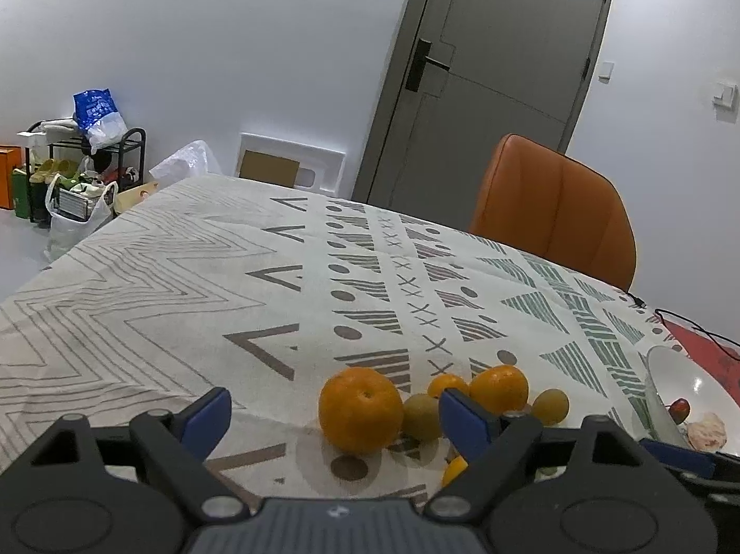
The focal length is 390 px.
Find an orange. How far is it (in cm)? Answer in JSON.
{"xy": [360, 405], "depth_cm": 16.9}
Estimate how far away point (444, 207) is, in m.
1.665
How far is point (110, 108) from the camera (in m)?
1.368
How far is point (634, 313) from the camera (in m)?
0.438
